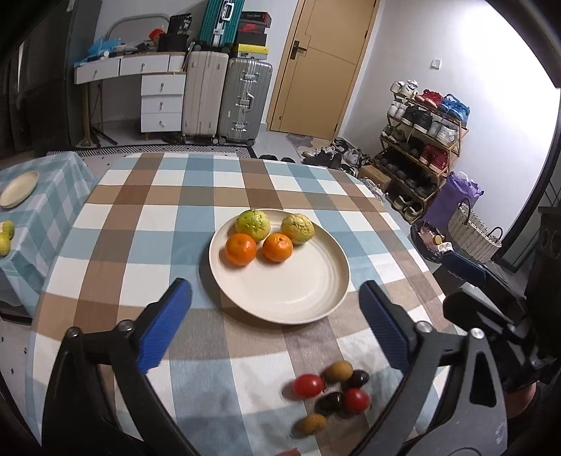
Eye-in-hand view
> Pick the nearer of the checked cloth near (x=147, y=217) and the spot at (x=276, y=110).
checked cloth near (x=147, y=217)
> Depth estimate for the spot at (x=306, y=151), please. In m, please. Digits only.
1.897
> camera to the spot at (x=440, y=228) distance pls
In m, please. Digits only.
1.118
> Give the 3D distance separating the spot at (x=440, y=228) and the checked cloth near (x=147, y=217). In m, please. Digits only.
1.529
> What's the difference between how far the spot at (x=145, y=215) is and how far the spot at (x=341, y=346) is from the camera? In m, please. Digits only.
0.087
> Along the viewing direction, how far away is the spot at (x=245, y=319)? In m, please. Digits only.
0.233
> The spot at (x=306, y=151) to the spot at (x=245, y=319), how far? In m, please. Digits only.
1.850
